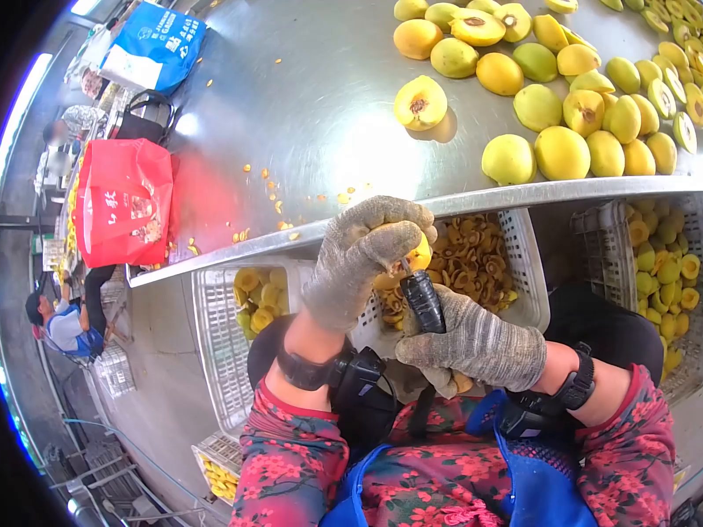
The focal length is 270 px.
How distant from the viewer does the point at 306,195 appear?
0.35 meters

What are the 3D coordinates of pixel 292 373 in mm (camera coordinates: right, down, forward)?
(-57, 101, 233)

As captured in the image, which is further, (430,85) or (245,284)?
(245,284)

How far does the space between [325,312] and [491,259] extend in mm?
457

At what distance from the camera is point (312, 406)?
249 millimetres

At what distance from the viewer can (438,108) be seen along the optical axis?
0.25m

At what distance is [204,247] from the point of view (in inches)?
17.18

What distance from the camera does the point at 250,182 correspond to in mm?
394

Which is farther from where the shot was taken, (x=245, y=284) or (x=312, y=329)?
(x=245, y=284)

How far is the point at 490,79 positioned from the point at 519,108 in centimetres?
5.1

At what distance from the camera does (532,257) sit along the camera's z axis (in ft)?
1.18

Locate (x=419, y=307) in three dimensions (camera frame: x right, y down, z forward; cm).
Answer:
(5.3, 3.5, 20.6)

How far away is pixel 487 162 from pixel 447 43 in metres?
0.18

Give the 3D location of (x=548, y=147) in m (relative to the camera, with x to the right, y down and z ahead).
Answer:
(0.204, -0.127, 0.211)

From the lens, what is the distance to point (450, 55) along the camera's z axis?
24.3 cm

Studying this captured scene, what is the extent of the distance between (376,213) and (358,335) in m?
0.34

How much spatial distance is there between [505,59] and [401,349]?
0.35 meters

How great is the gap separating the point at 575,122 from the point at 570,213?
479 mm

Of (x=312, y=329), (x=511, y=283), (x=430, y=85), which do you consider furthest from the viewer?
(x=511, y=283)

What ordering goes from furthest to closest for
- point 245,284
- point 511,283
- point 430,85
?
1. point 245,284
2. point 511,283
3. point 430,85

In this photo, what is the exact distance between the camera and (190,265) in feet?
1.25

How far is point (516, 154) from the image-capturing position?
223 millimetres

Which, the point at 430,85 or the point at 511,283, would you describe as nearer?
the point at 430,85
